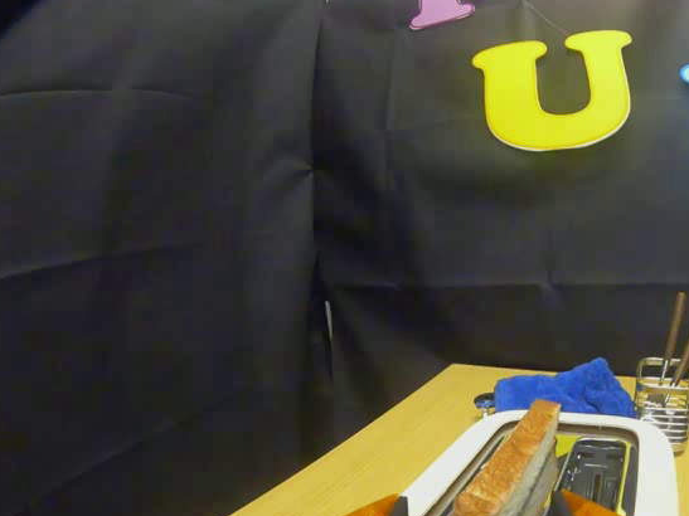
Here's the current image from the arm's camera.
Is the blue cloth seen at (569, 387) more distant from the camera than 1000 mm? No.
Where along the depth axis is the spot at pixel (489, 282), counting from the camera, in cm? 72.5
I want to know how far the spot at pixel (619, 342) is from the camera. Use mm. 560
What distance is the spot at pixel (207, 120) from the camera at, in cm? 83.2
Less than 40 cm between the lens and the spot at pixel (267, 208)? No.
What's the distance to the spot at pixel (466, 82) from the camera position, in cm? 75.9
